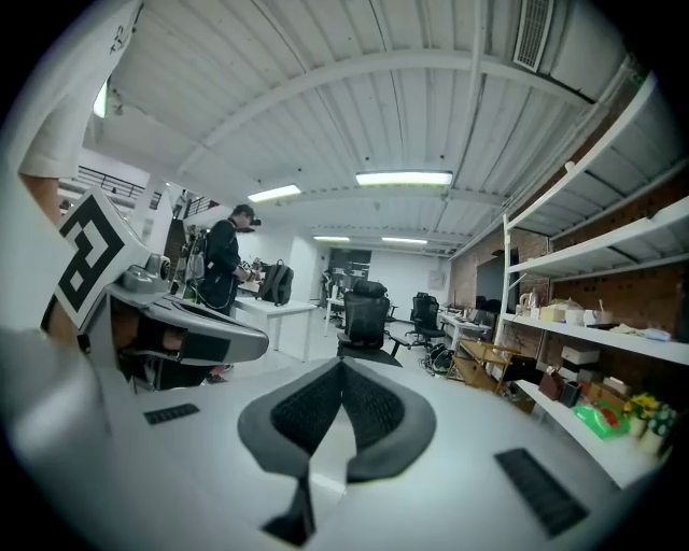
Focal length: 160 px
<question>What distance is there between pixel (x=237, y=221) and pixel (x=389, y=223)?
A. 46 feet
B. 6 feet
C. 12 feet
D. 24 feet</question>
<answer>C</answer>
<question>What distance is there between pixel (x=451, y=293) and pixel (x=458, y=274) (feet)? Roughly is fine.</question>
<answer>2 feet</answer>
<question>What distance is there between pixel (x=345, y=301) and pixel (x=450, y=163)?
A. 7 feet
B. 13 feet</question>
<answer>A</answer>
